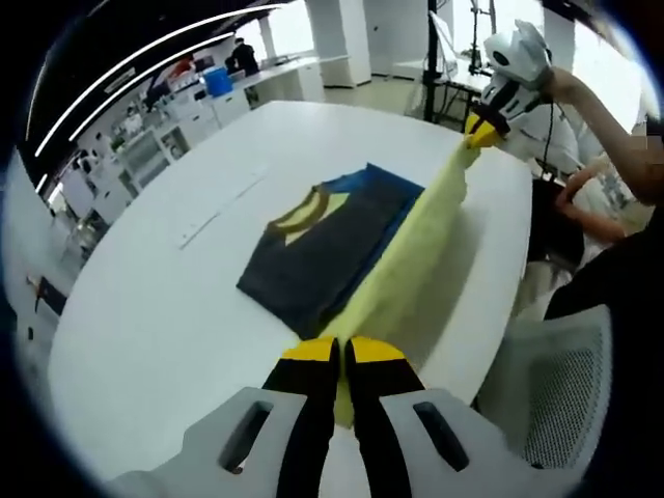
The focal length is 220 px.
**Question:** Need to know how much deeper the surface at (200, 121) is than the surface at (382, 288). (in m)
**Answer:** 1.504 m.

**Question:** Tell me the distance from the camera to the surface at (312, 304). (in m)
**Answer:** 0.286 m.

**Question:** Is the surface at (437, 298) out past 0.1 m from the camera? (Y/N)
**Answer:** Y.

**Question:** Roughly how far is the surface at (382, 288) from the surface at (467, 242) in the actual scene? (in m)
**Answer:** 0.264 m.

**Question:** Depth reading at the surface at (178, 349)? (in m)
**Answer:** 0.262 m.

